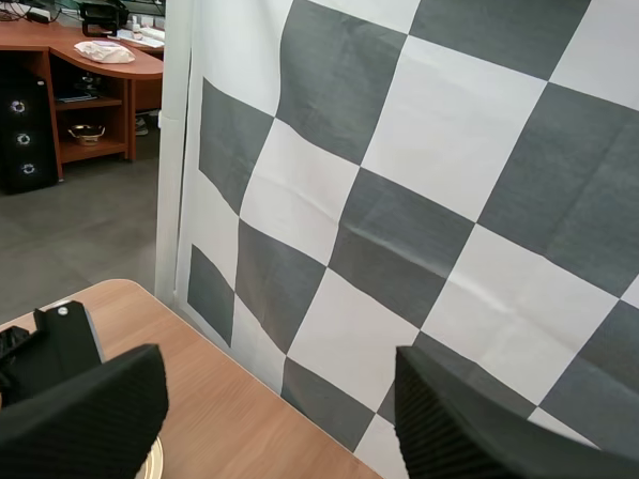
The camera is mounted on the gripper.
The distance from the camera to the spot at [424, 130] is 45.9 cm.
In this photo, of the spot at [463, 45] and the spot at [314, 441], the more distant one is the spot at [314, 441].
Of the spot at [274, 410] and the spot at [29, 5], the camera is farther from the spot at [29, 5].
